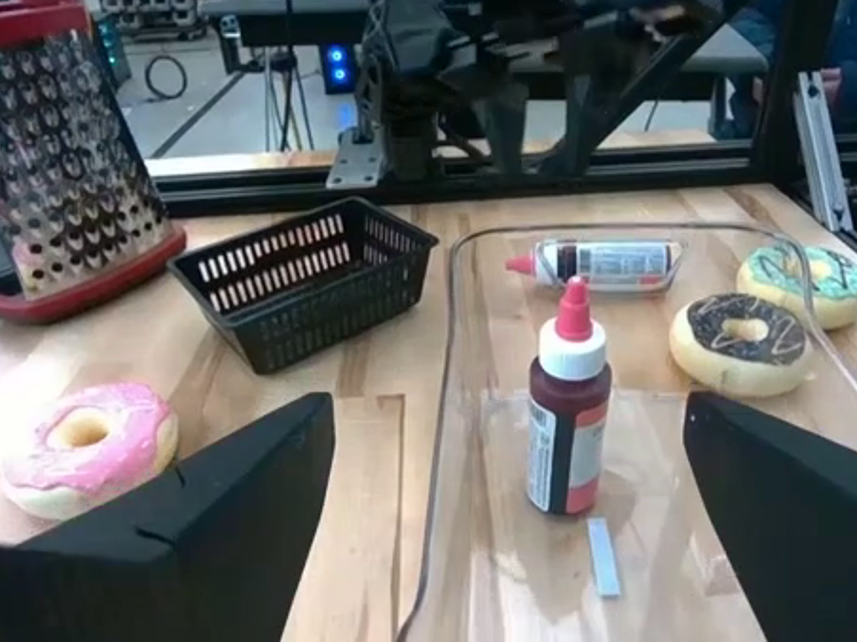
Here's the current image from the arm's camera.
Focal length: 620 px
What horizontal direction, left or right, takes the red food-colouring bottle to the black basket near column 253, row 281 in this picture?
Left
Does the red food-colouring bottle stay within the width that fits between gripper fingers opened to 1 cm?
No
to bring the black basket near column 253, row 281 to the red food-colouring bottle, closer to camera or farther from camera?
Closer
